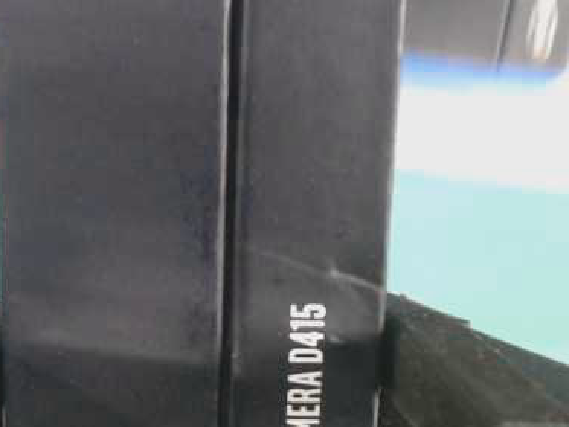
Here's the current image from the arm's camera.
estimated depth of the black box seen at (112, 205): 114 mm
deeper of point (337, 322) and point (528, 159): Point (528, 159)
real distance the black box seen at (112, 205) to point (267, 287): 21 mm
